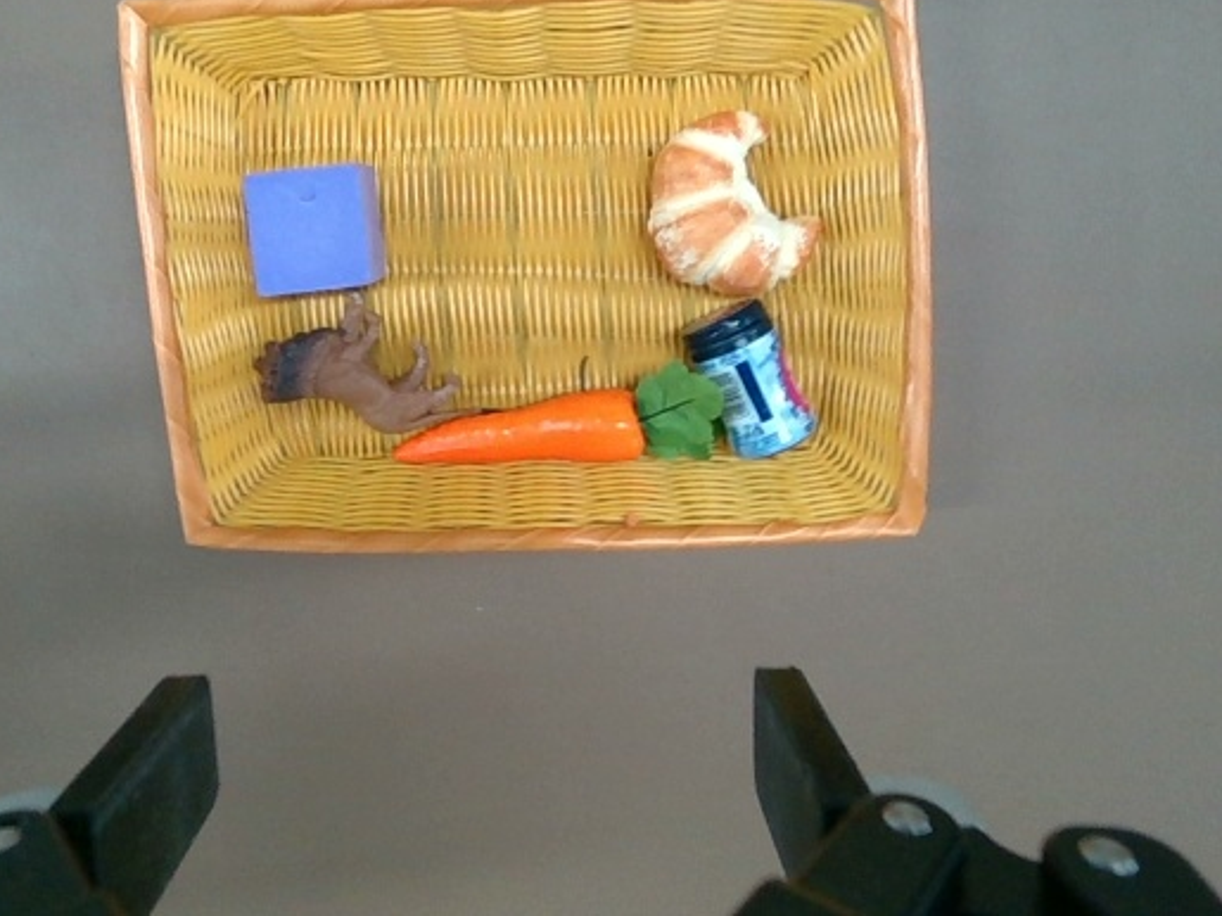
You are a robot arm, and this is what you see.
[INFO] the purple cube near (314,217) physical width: 6.6 cm
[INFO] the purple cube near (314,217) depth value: 46.5 cm
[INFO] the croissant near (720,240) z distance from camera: 48.1 cm
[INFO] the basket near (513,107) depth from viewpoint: 51.3 cm
